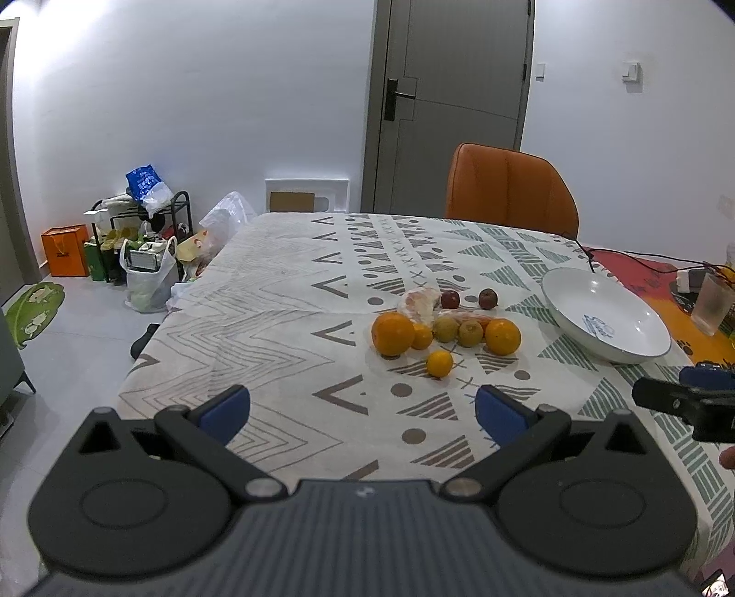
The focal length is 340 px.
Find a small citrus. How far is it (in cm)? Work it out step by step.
Position in the image: (440, 363)
Opposite edges: (430, 376), (447, 351)
Span in the image = √((447 − 430)² + (376 − 351)²) = 30 px
Real span ≈ 2.7 cm
Depth = focal length × real span ÷ span in the image = 340 × 2.7 ÷ 30 = 30.6 cm
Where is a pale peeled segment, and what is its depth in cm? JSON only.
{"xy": [419, 306], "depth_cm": 37.5}
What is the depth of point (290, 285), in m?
0.412
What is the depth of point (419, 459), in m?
0.227
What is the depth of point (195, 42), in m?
1.254
